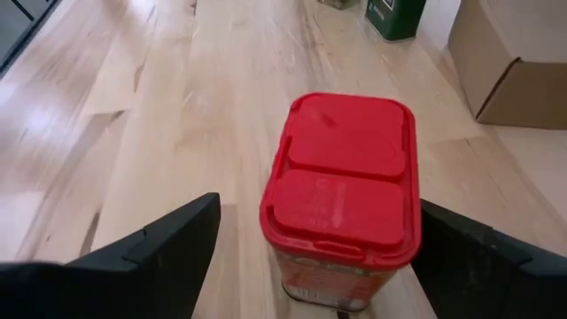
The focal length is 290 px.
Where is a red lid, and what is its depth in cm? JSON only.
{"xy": [341, 213], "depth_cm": 7.6}
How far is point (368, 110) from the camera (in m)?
0.10
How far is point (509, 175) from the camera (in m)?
0.18
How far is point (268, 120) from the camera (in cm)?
22.2
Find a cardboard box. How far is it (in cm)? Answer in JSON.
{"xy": [508, 32], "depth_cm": 18.3}
